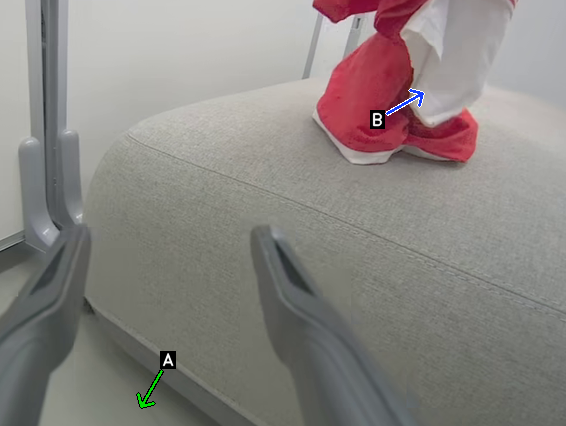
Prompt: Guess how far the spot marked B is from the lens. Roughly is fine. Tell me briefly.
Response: About 38 cm from the camera.

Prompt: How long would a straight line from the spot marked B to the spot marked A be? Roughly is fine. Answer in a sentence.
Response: I'd say 47 cm.

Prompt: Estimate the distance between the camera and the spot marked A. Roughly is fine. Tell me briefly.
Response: Maybe 52 cm.

